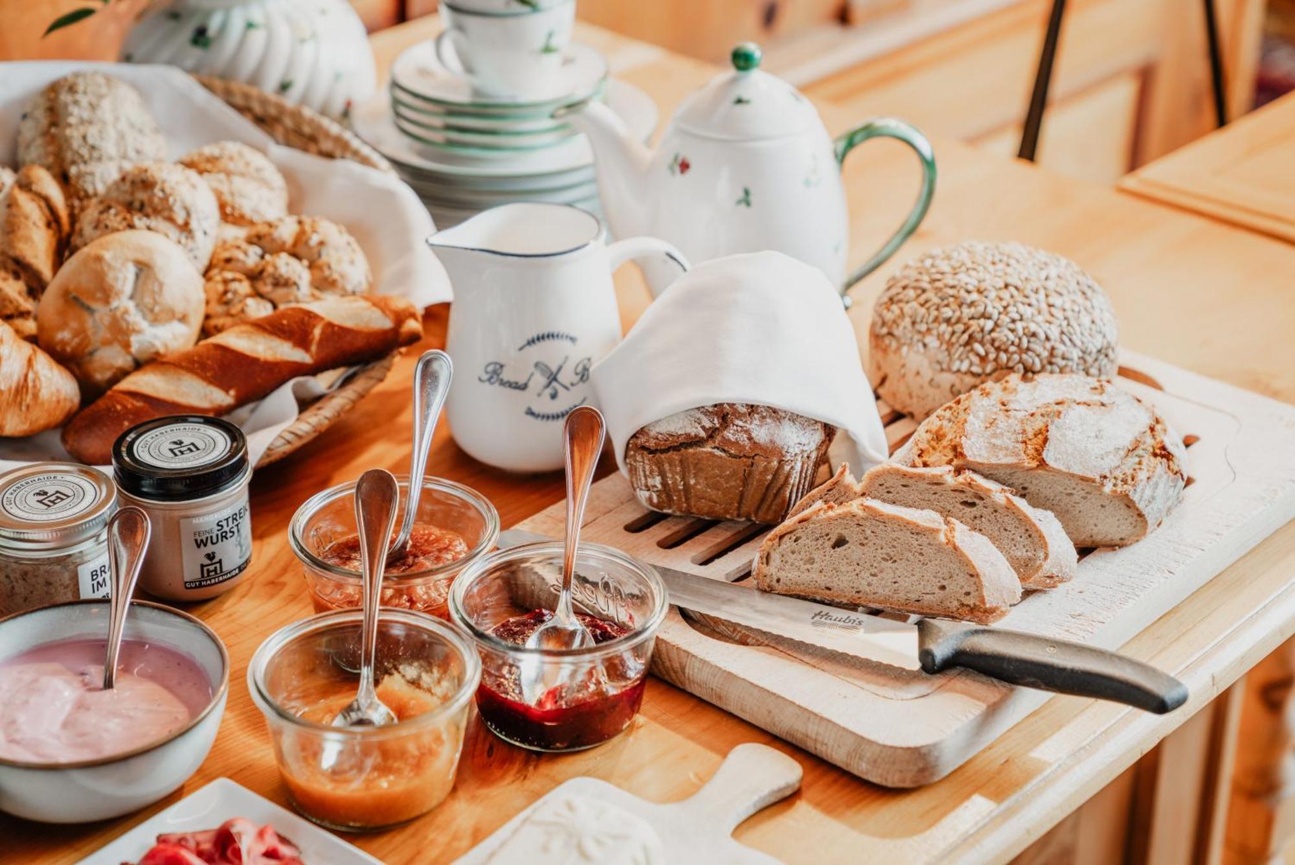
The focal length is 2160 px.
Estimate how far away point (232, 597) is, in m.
1.186
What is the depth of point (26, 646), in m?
1.058
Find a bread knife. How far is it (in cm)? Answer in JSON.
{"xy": [923, 643], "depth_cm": 108.9}
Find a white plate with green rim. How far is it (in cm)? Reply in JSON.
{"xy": [496, 166], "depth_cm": 152.0}
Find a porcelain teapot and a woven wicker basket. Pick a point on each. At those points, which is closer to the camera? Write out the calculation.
Porcelain teapot: pixel (742, 172), depth ≈ 135.2 cm
Woven wicker basket: pixel (321, 145), depth ≈ 150.0 cm
Depths: 135.2 < 150.0
Answer: porcelain teapot
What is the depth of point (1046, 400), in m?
1.222
